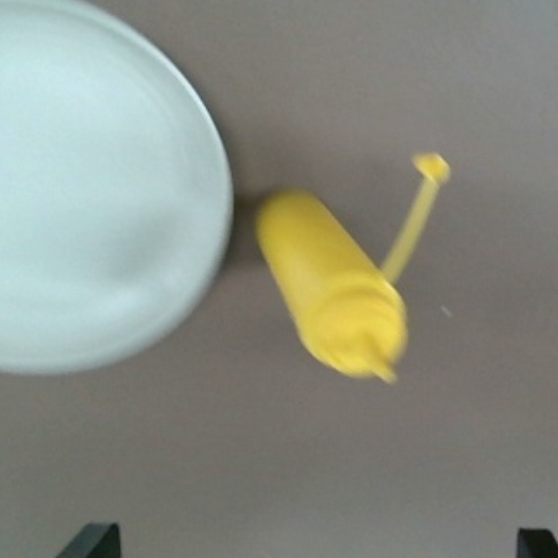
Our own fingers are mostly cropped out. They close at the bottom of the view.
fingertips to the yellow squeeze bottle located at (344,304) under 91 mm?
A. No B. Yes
A.

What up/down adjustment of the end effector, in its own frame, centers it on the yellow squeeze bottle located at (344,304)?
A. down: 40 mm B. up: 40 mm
B.

